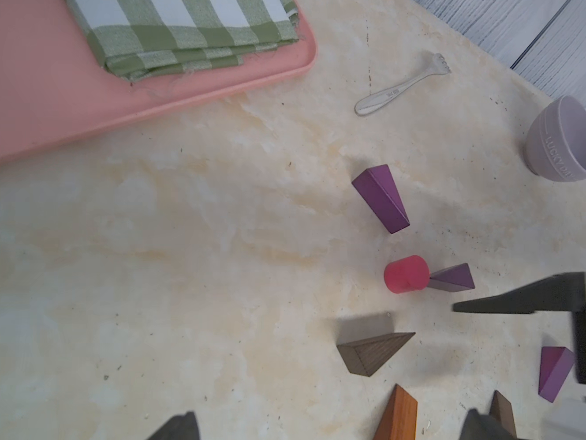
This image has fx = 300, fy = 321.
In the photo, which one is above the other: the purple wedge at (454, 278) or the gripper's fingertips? The purple wedge at (454, 278).
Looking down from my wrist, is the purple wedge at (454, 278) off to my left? Nope.
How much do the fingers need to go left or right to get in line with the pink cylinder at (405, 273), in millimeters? Right: 74 millimeters.
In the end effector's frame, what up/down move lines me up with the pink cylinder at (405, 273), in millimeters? Down: 43 millimeters.
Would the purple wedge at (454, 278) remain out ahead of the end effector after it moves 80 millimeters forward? Yep.
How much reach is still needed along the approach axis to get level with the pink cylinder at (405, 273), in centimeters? 16.5 centimeters.
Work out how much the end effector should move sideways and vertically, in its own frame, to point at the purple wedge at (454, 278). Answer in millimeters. Right: 131 millimeters; down: 62 millimeters.
